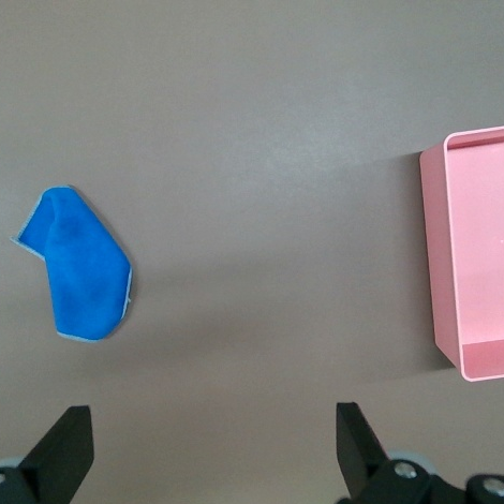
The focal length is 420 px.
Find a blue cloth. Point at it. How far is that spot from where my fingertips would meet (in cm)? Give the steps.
Where the fingertips would meet: at (216, 410), depth ≈ 16.4 cm
Blue cloth: at (87, 265), depth ≈ 62.0 cm
Forward = object depth - fingertip depth = 62.0 - 16.4 = 45.6 cm
Right of the fingertips ≈ -22.4 cm
Down from the fingertips ≈ -5.0 cm
Straight-line distance = √(forward² + right² + down²) = √(45.6² + (-22.4)² + (-5.0)²) = 51.1 cm
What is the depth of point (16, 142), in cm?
61.2
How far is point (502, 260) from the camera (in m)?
0.61
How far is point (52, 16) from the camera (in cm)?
58.6
